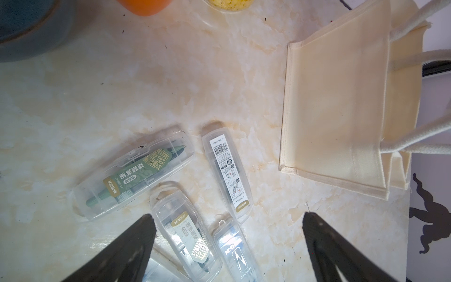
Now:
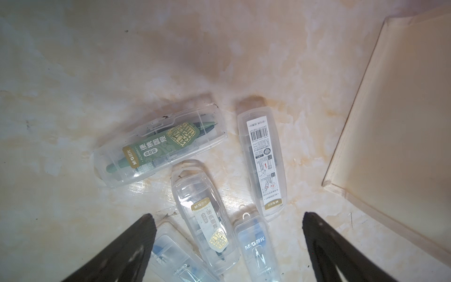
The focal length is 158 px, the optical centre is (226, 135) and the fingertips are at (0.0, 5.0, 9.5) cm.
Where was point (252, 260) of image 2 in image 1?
[234, 264]
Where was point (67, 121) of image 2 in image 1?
[43, 166]
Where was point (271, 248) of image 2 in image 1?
[249, 249]
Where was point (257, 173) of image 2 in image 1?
[224, 181]
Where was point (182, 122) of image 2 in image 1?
[156, 149]
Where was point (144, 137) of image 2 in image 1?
[123, 167]
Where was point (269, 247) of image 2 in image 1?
[247, 249]
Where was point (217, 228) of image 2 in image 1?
[197, 239]
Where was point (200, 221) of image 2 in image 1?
[181, 235]
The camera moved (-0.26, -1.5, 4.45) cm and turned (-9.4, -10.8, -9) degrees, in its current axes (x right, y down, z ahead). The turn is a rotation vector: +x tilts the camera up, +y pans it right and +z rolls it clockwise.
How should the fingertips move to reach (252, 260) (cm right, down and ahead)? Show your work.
Match in image 1: (234, 264)
Lens distortion: small
Corrected for the turn = (234, 264) rotated by (9.4, 10.8, 9) degrees = (245, 229)
Parallax in y = 229 − 260 = -31 px
Pixels from centre = 229 − 135 = 94 px
Depth = (focal length × move down − pixels from centre × move ahead) / parallax = (158 × (-1.5) − 94 × 4.45) / (-31) = (-237 − 418.3) / (-31) = -655.3 / (-31) = 21.1 cm
Right of the camera ≈ 3.4 cm
Down from the camera ≈ 15.8 cm
From the fingertips = (right, down, depth) − fingertips = (3.4, 15.8, 21.1) − (0.0, 5.0, 9.5) = (3.4, 10.8, 11.6) cm
Between the fingers? no
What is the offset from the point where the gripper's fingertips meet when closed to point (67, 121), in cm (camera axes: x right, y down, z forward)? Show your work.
Match in image 1: (43, 166)
Lens distortion: small
Corrected for the turn = (43, 166) rotated by (9.4, 10.8, 9) degrees = (101, 115)
Parallax in x = 101 − 67 = 34 px
Pixels from centre = 101 − 226 = -125 px
Depth = (focal length × move right − pixels from centre × move ahead) / parallax = (158 × (-0.26) − (-125) × 4.45) / 34 = (-41.08 − (-556.25)) / 34 = 515.17 / 34 = 15.2 cm
Right of the camera ≈ -15.5 cm
Down from the camera ≈ -1.2 cm
From the fingertips = (right, down, depth) − fingertips = (-15.5, -1.2, 15.2) − (0.0, 5.0, 9.5) = (-15.5, -6.2, 5.7) cm
Between the fingers? no
